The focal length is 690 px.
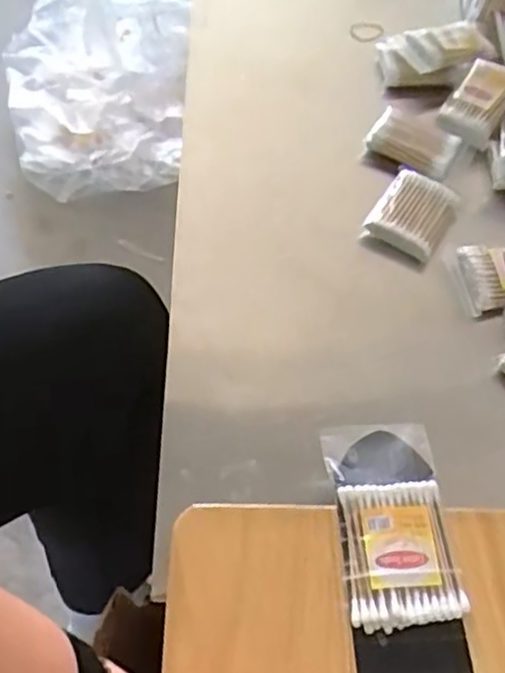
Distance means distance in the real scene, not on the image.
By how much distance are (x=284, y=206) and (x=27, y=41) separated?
0.970 meters

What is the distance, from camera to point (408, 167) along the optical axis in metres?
0.604

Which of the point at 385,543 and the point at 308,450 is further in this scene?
the point at 308,450

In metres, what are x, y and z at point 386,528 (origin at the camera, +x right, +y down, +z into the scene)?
(0.075, 0.107, 0.390)

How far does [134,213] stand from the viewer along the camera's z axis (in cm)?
111.3

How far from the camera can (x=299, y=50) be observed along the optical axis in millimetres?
874

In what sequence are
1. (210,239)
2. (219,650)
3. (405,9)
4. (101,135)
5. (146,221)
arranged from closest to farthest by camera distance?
(219,650)
(210,239)
(405,9)
(146,221)
(101,135)

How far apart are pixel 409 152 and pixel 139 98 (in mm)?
718

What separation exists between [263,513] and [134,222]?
79.1 cm

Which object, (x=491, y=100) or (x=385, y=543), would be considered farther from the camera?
(x=491, y=100)

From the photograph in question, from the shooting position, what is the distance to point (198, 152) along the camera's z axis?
64.8cm

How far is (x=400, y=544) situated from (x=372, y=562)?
19 mm

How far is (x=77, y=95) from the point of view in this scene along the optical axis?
127.5 cm

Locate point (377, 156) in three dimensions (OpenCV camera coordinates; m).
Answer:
(0.117, -0.168, 0.633)

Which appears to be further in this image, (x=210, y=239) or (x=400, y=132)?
(x=400, y=132)

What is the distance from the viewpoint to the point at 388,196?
22.89 inches

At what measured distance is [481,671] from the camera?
36.3 centimetres

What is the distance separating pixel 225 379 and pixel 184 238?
14.2 cm

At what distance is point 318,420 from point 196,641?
17.3cm

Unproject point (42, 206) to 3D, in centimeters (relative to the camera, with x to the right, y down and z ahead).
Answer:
(-35.2, -22.0, 117.1)

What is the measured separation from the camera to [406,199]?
57.7 cm

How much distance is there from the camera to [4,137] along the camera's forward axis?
4.027 feet

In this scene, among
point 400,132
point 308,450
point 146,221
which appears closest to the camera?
point 308,450
